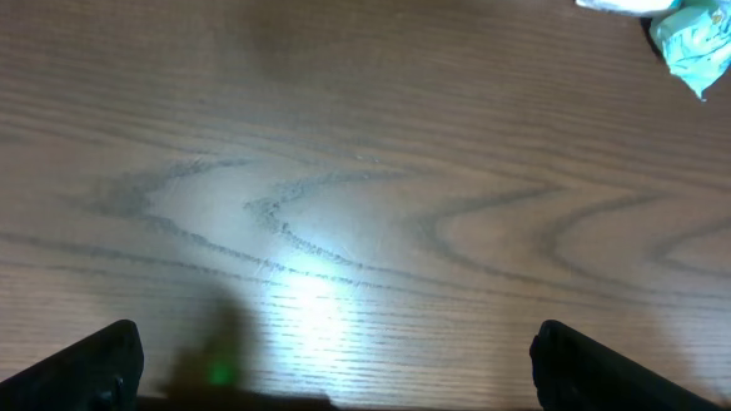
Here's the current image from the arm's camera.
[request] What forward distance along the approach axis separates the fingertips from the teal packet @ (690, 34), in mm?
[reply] 190 mm or so.
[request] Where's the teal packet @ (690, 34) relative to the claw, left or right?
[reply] Should be right.
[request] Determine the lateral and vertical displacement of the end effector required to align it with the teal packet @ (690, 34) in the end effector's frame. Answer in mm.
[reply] You'd move 213 mm to the right and 56 mm up.
